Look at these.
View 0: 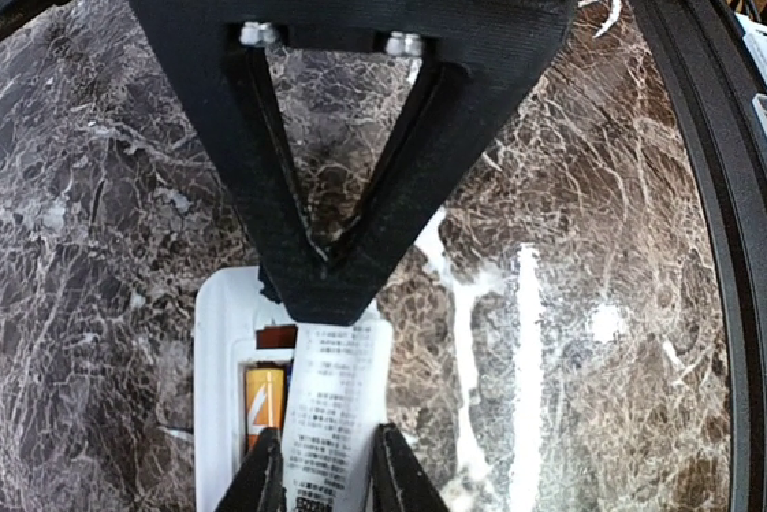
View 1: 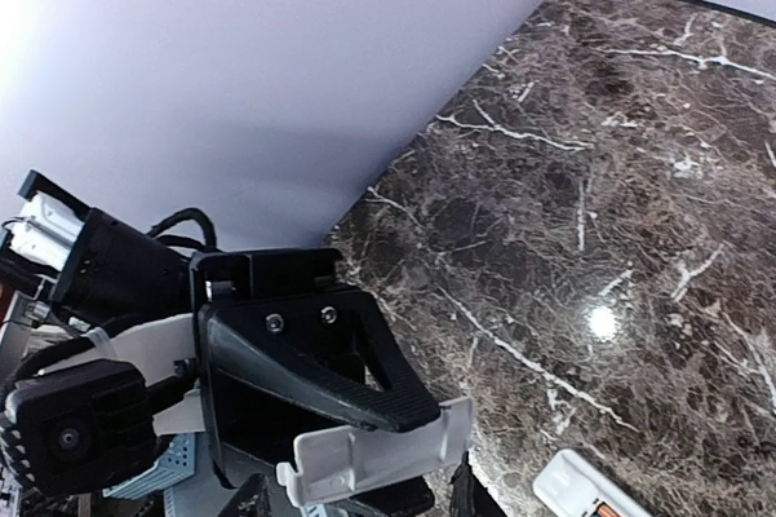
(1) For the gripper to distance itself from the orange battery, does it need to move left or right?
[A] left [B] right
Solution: A
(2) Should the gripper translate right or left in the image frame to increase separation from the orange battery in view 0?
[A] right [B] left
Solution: A
